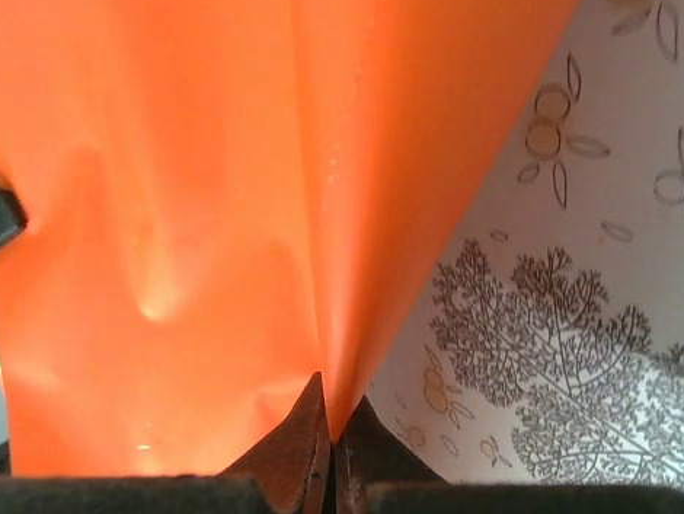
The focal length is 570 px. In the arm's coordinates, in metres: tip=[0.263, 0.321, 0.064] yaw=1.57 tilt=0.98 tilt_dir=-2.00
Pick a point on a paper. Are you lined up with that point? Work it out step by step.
Paper: pixel (603, 331)
Where the gripper would land, going straight down: (468, 329)
Offset right in the picture ≈ 0.040 m
Offset up in the picture ≈ 0.018 m
Picture right, in the arm's axes = (cos(yaw), sin(yaw)) = (cos(1.57), sin(1.57)) = (0.001, 1.000)
Picture up, in the arm's axes = (-sin(yaw), cos(yaw)) = (-1.000, 0.001)
Move = offset right · picture right + offset up · picture up = 0.040 · (0.001, 1.000) + 0.018 · (-1.000, 0.001) = (-0.018, 0.040) m
Target = tip + move = (0.263, 0.321) + (-0.018, 0.040) = (0.245, 0.361) m
Length of the move = √((-0.018)² + 0.040²) = 0.044 m
Lined up (within 0.02 m)? 0.044 ≥ 0.02, so no
